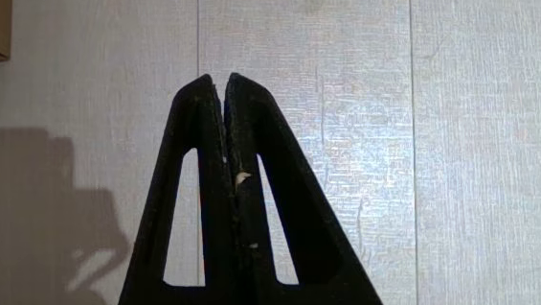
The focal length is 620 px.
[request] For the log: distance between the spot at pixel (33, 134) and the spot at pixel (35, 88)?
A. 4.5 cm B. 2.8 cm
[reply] A
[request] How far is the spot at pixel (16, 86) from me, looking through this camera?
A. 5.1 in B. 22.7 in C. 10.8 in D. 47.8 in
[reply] B
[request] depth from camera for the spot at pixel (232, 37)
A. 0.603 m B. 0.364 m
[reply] A
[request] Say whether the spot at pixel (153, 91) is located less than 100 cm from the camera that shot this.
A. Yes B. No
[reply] A
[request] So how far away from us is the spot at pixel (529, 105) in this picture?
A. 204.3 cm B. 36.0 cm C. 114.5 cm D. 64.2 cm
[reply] D
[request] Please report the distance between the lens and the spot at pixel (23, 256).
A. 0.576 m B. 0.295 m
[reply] A
